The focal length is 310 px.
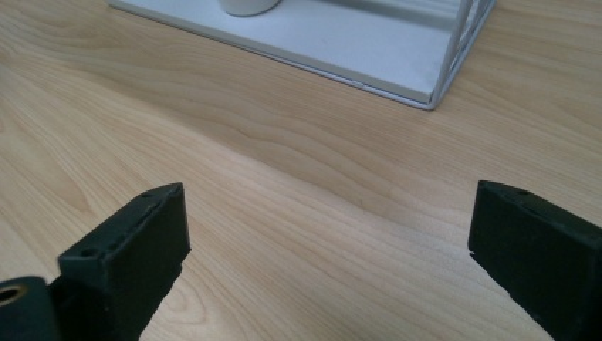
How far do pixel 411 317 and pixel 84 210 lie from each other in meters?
0.211

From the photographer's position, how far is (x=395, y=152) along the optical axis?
0.652ft

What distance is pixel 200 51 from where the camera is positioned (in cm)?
28.5

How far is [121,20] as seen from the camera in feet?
1.101

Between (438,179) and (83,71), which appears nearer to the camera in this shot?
(438,179)

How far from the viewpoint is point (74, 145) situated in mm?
241

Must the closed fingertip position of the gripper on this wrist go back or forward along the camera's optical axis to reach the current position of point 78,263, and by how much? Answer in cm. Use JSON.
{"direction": "back", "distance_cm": 5.8}

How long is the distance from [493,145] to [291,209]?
0.132 metres

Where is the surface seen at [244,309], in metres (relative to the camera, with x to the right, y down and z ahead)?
(-0.029, 0.072, 0.159)

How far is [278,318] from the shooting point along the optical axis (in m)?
0.154

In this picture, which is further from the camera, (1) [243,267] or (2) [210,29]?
(2) [210,29]

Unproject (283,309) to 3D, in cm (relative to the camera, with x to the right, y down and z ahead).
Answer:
(-0.9, 7.1, 15.7)

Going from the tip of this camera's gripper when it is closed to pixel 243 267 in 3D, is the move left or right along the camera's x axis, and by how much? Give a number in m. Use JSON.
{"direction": "left", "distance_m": 0.040}

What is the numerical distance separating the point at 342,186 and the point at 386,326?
0.259 ft

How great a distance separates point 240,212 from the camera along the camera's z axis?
0.620 feet

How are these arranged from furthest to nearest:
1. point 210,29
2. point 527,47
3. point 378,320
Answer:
point 210,29 → point 527,47 → point 378,320

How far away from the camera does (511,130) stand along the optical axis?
0.646 feet

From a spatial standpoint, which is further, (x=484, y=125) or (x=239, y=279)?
(x=484, y=125)

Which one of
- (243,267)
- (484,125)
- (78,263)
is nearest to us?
(78,263)

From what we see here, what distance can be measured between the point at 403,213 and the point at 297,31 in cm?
17.8

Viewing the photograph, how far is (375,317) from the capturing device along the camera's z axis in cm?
15.0

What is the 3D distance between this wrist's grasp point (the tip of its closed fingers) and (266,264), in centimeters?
7.9

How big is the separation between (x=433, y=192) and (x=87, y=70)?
1.062 ft

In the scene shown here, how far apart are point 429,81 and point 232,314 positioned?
19.1cm

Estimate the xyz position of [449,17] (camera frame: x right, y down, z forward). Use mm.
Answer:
(119, -122, 245)

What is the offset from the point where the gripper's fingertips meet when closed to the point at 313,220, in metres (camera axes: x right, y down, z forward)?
(-0.001, 0.023, 0.068)

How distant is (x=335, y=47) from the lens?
0.802ft
